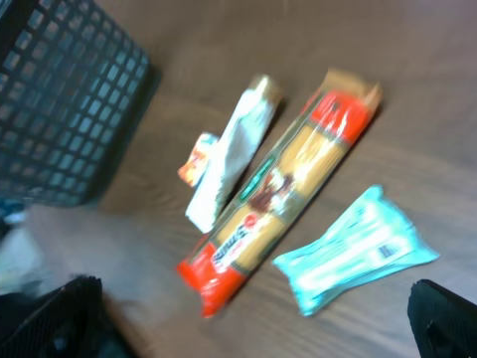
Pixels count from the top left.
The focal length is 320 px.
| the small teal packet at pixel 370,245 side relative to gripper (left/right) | right |
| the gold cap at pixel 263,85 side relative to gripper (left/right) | right |
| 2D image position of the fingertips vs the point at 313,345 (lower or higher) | higher |
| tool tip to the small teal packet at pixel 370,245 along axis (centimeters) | 16.7 |
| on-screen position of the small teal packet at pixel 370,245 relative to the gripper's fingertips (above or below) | above |
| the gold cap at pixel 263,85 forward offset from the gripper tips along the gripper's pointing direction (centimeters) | 35.8 |
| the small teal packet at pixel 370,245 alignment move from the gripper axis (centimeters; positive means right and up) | [10.4, -10.4] |
